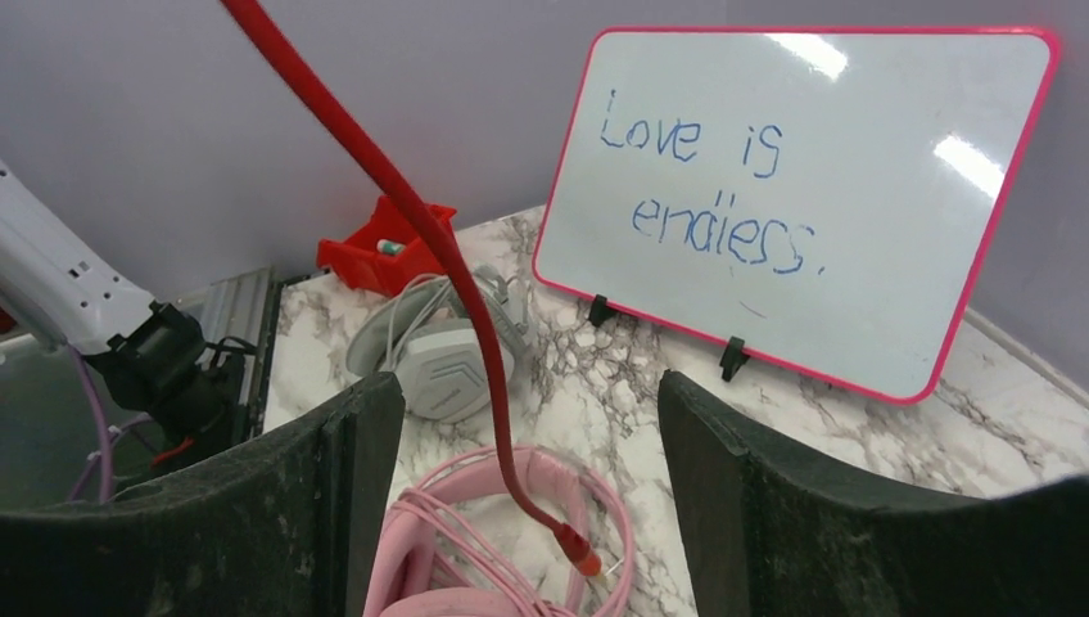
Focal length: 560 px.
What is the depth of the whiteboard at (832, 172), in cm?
53.7
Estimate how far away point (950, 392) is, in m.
0.480
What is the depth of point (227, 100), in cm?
68.3
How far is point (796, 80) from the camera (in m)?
0.504
